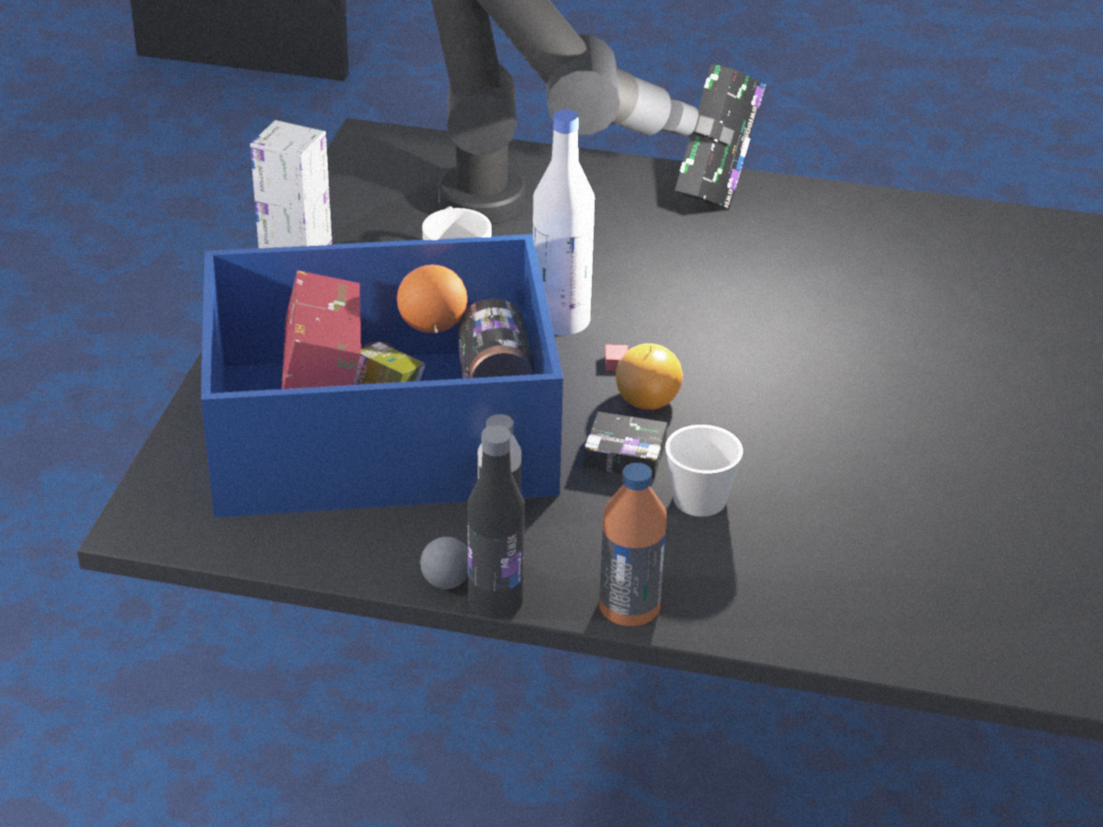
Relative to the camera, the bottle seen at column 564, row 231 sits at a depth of 2.5 meters.
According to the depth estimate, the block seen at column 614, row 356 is 2.5 meters from the camera.
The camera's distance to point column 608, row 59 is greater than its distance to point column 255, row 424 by 0.4 meters.
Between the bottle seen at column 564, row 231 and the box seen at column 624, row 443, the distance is 0.3 meters.
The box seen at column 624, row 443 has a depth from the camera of 2.4 meters.
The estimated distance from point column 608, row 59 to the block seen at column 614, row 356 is 0.4 meters.
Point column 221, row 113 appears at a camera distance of 4.5 meters.
